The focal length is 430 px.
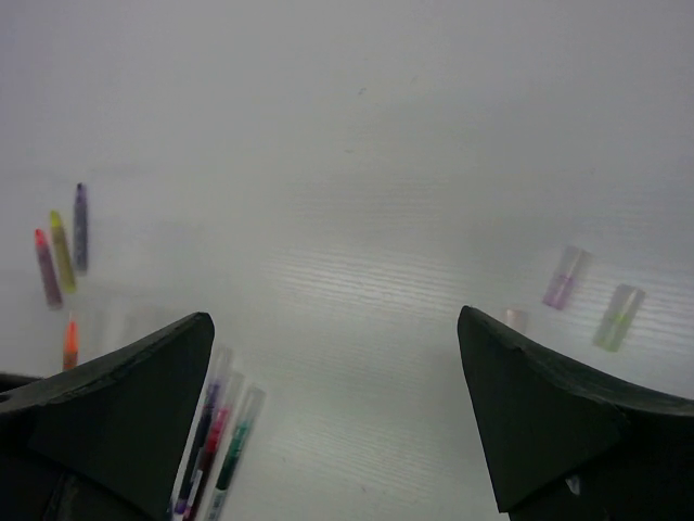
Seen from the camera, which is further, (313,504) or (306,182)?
(306,182)

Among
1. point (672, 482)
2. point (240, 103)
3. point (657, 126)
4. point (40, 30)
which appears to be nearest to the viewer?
point (672, 482)

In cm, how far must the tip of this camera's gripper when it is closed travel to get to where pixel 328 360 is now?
18.0

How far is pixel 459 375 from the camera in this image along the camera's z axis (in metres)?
0.280

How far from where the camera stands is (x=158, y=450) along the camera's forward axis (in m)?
0.107

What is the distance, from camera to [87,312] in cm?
43.9

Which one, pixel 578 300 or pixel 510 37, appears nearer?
pixel 578 300

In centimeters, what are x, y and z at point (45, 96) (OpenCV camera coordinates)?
(-37.9, -20.9, 52.8)

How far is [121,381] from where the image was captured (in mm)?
90

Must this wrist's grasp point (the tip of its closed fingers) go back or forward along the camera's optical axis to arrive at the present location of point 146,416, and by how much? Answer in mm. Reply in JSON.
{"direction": "back", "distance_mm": 48}

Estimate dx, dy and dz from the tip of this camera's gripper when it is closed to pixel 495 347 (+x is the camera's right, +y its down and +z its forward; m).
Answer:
(0.043, 0.003, -0.037)

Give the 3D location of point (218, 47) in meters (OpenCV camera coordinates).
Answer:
(-0.127, -0.211, 0.414)

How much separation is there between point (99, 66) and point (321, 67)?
302mm

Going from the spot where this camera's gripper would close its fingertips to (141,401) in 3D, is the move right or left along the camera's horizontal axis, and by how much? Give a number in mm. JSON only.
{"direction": "left", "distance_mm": 43}

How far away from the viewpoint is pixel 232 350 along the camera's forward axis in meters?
0.357

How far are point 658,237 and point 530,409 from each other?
0.213 m

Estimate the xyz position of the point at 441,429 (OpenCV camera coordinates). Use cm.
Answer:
(6.1, 10.8, 28.0)

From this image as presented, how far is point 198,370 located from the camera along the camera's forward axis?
0.136 meters

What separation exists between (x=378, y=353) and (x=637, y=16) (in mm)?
272

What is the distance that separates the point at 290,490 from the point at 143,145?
1.169ft

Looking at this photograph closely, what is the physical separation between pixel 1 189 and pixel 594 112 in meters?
0.655

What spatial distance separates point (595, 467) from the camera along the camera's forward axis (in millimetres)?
67

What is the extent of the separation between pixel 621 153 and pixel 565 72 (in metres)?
0.066

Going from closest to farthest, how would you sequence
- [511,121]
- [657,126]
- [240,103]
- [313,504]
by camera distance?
[657,126] < [511,121] < [313,504] < [240,103]

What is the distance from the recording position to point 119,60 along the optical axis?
0.476 meters

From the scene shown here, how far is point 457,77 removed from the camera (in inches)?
12.17

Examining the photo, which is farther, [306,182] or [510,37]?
[306,182]
